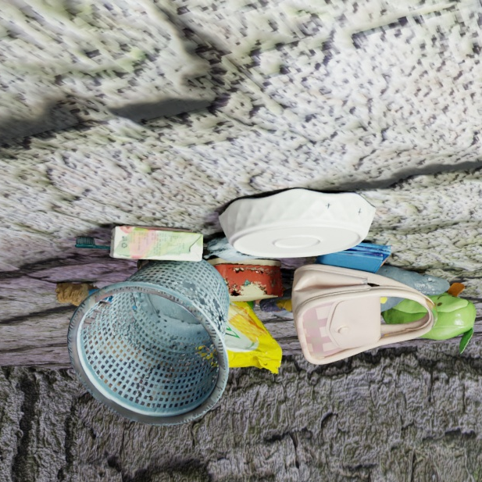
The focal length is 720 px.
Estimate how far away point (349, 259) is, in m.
1.13
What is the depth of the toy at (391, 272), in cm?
130.7
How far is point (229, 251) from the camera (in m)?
1.06
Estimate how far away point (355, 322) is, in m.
1.14
